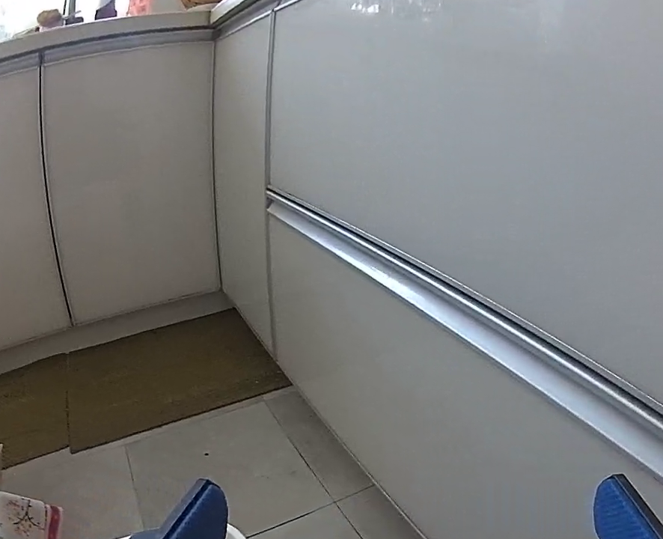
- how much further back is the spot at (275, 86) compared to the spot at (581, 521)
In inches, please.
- 15.6 inches
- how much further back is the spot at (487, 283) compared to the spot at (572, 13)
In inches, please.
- 4.2 inches
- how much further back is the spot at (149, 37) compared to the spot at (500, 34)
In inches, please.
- 23.5 inches
